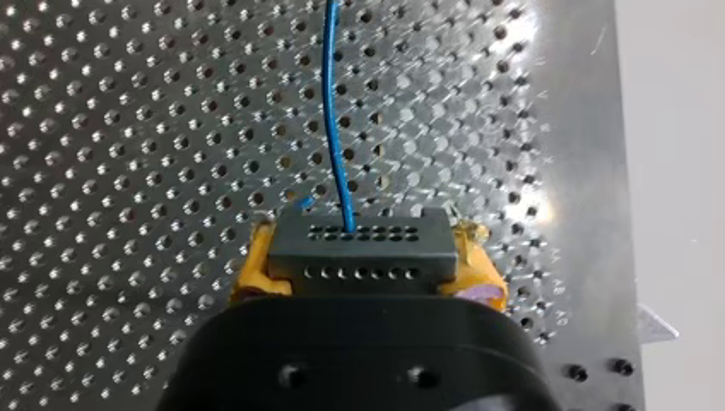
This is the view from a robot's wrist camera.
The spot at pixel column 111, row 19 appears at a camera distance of 326 millimeters.
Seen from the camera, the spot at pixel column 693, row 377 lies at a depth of 360 millimeters.
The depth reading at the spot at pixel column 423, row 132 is 333 millimeters.
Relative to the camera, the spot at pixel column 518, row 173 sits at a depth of 333 millimeters.
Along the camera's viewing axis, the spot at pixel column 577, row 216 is 336 millimeters out.
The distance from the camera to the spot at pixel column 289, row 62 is 327 millimeters.
